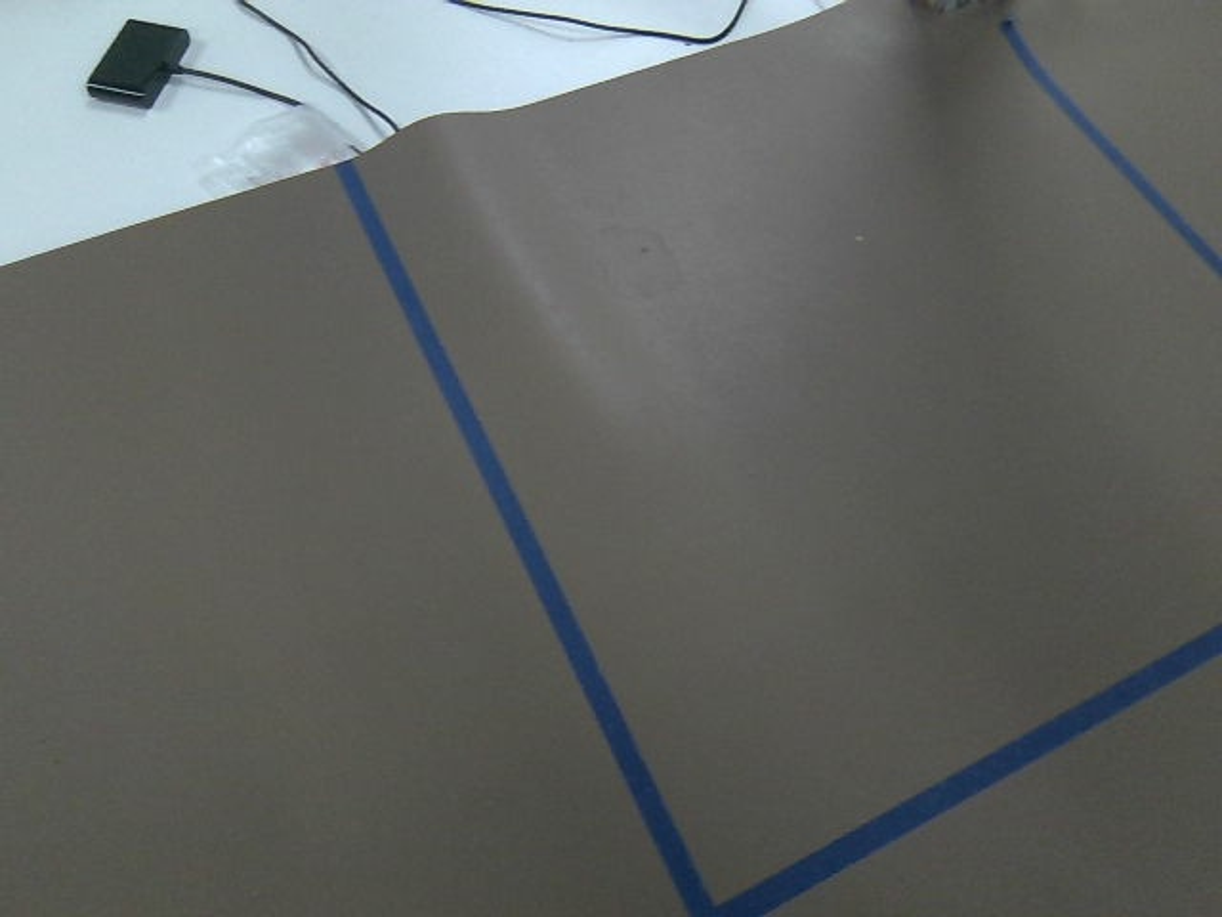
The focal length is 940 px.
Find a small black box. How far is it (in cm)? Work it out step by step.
Position in the image: (134, 56)
Edges: (111, 46), (167, 80)
Size in pixels = sqrt((167 - 111)**2 + (80 - 46)**2) = 66 px
Physical size ~ 4.8 cm
Depth = focal length * physical size / size in pixels = 940 * 4.8 / 66 = 68.4 cm
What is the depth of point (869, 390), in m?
0.458
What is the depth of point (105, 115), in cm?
63.8
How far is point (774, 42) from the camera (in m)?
0.568
